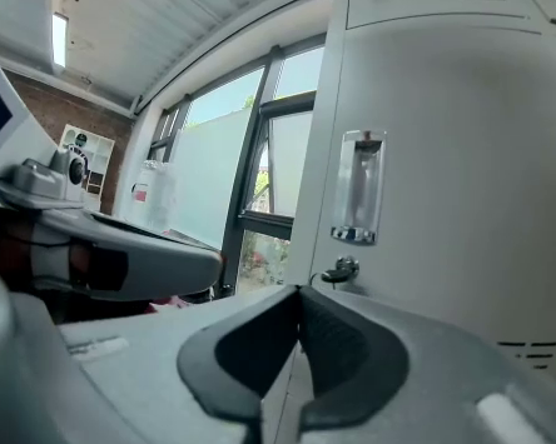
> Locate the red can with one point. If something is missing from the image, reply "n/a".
n/a
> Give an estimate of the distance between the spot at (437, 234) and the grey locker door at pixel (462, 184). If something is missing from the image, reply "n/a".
0.04 m.
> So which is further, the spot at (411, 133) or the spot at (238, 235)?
The spot at (238, 235).
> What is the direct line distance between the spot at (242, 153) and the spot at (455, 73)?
1.35 m.
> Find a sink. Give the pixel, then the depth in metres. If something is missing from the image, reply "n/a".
n/a
